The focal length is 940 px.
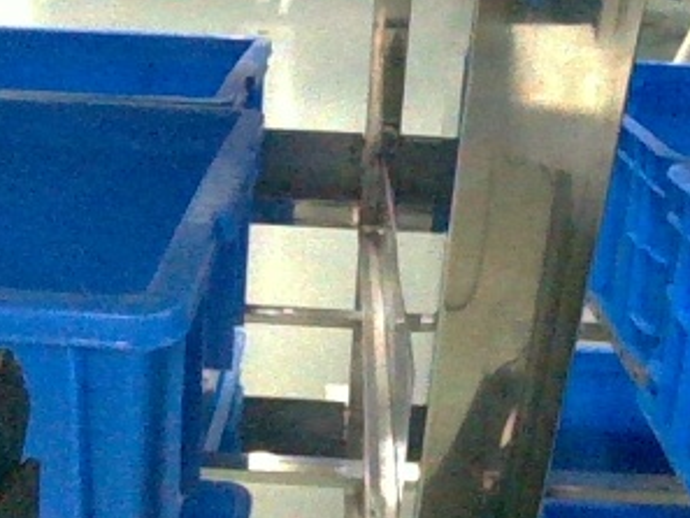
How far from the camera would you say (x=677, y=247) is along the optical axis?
60.3cm

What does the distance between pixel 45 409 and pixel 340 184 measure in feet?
2.322

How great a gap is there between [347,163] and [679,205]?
522mm

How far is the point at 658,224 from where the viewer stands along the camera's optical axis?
63.6 centimetres

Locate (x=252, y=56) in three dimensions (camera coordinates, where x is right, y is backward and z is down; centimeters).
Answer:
(-9.0, -89.3, -19.5)

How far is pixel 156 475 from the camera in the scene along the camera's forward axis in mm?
408

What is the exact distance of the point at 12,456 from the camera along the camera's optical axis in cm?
9.9

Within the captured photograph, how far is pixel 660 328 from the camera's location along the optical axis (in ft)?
2.084

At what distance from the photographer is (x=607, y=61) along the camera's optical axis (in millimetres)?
203

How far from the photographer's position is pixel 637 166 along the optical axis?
67.8cm

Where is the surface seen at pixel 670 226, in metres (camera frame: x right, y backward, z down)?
(0.212, -0.614, -0.022)

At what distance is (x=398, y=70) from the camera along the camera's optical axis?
974 millimetres

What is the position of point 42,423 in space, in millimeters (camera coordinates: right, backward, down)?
(-118, -374, 64)

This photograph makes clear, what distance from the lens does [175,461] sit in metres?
0.420
